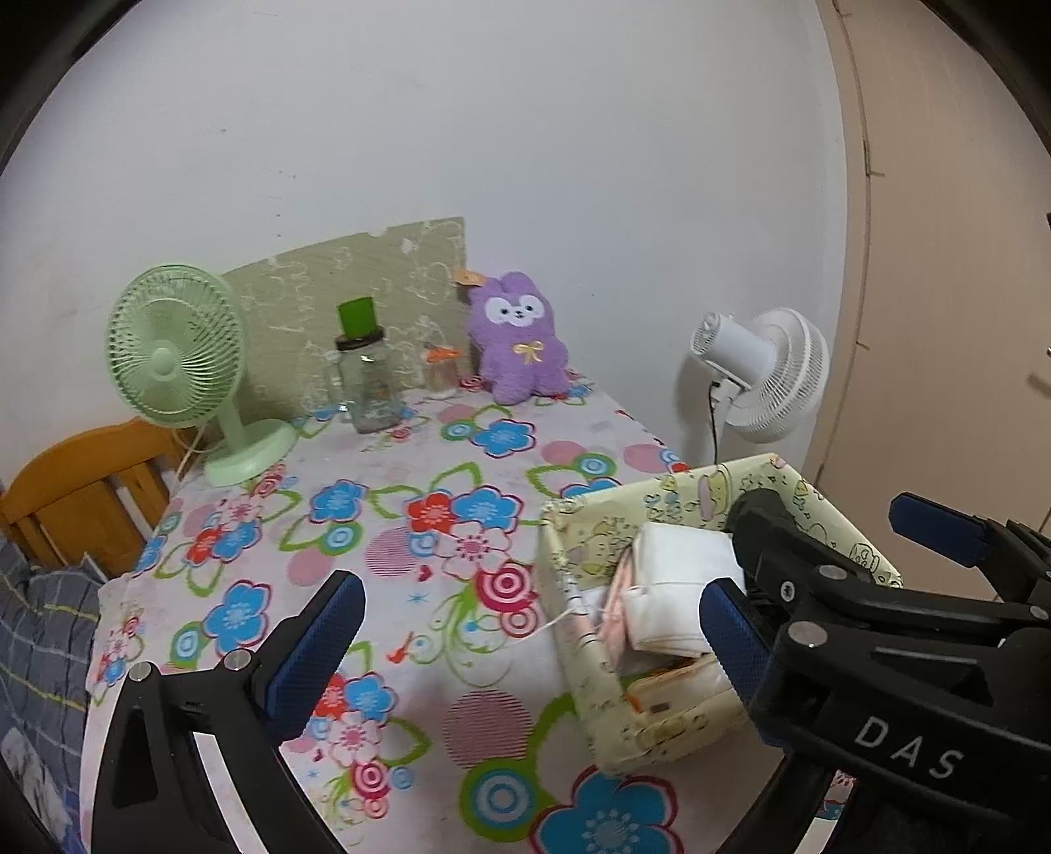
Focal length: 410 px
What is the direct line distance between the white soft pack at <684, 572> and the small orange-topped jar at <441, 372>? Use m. about 0.492 m
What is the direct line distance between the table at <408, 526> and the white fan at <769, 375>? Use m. about 0.678 m
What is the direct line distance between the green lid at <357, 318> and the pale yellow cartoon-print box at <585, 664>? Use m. about 0.490 m
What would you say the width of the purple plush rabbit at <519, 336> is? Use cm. about 12.1 cm
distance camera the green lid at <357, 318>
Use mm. about 479 mm
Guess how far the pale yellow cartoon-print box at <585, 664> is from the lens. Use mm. about 166 mm
